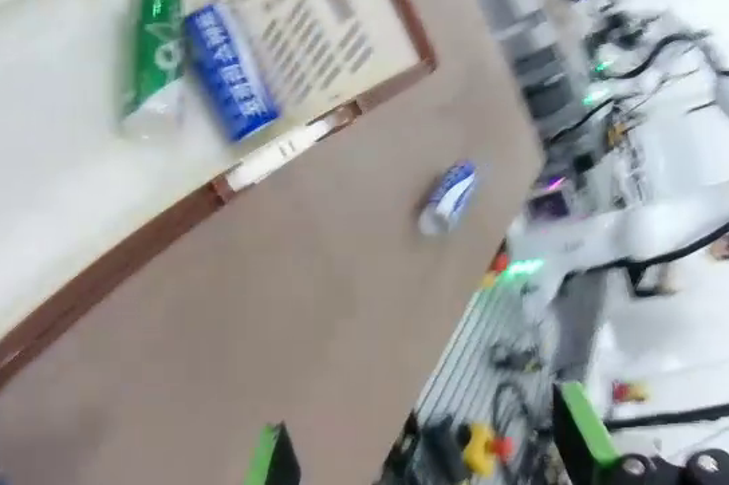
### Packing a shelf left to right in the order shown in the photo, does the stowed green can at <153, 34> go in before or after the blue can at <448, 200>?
before

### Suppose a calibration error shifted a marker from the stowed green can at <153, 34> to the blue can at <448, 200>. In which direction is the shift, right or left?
right

